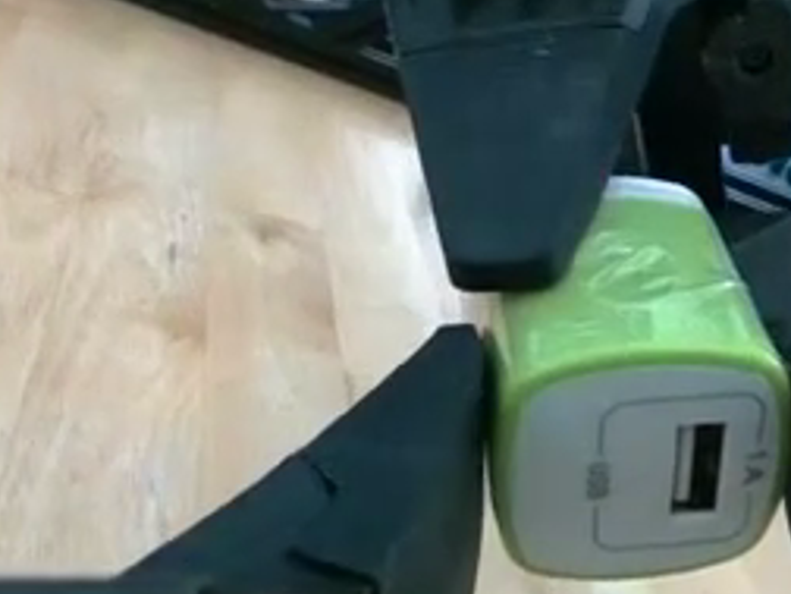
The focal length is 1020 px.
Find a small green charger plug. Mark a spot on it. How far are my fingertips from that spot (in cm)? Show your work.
Where the fingertips would meet: pixel (626, 366), depth ≈ 11.0 cm
Small green charger plug: pixel (638, 441), depth ≈ 9.0 cm
Ahead = object depth - fingertip depth = 9.0 - 11.0 = -2.0 cm
Right of the fingertips ≈ -0.1 cm
Down from the fingertips ≈ 0.3 cm
Distance = √(ahead² + right² + down²) = √((-2.0)² + (-0.1)² + 0.3²) = 2.0 cm
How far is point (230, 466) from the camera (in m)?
0.273
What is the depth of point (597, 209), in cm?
10.6
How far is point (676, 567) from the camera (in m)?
0.094
